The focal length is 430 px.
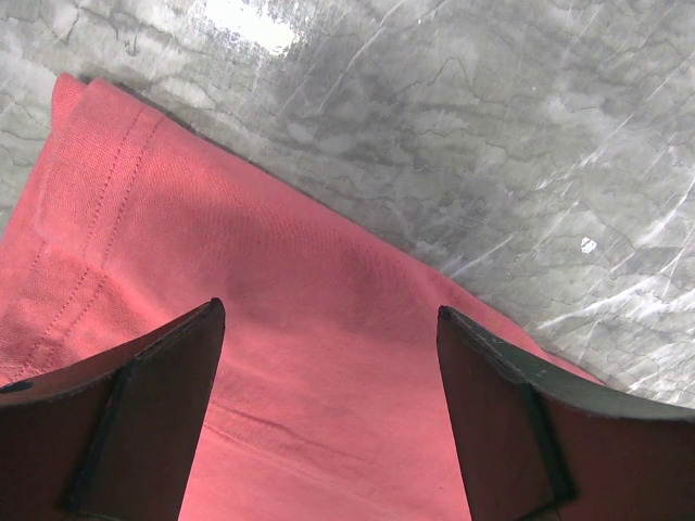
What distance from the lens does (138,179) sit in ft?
0.45

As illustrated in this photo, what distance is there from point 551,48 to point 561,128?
28 millimetres

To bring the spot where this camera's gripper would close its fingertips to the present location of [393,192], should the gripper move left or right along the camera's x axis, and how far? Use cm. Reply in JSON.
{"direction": "right", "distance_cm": 2.4}

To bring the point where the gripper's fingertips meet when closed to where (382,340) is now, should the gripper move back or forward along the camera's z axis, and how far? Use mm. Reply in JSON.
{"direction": "forward", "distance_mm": 32}

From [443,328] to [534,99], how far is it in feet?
0.29

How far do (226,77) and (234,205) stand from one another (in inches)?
1.72

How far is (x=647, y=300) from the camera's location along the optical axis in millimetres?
189

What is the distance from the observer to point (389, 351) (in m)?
0.19

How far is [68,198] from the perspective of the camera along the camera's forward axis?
13.7 cm

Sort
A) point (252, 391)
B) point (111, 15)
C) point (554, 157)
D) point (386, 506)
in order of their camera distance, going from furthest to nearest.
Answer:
point (386, 506) > point (252, 391) > point (554, 157) > point (111, 15)

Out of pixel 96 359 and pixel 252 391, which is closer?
pixel 96 359

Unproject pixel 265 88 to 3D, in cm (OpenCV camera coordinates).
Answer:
(-2.8, -6.0, 14.6)

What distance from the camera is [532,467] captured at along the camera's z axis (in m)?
0.07

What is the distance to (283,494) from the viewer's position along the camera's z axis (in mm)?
225

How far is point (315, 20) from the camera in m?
0.14

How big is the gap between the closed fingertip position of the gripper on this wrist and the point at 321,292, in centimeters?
1.7

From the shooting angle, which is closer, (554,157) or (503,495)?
(503,495)

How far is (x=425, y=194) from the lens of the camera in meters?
0.16

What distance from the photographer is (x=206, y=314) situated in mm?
132

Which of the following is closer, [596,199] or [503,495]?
[503,495]

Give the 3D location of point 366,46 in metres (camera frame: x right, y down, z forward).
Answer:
(0.007, -0.073, 0.143)

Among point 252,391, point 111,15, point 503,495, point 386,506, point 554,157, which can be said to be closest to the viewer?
point 503,495

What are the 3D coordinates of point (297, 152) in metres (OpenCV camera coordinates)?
(-0.018, -0.040, 0.155)

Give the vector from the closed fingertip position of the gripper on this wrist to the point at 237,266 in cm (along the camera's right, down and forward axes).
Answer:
(-3.3, -1.7, 0.4)

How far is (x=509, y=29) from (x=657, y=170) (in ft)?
0.27

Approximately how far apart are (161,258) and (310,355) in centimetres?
7.6

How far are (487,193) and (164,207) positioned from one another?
0.12 meters
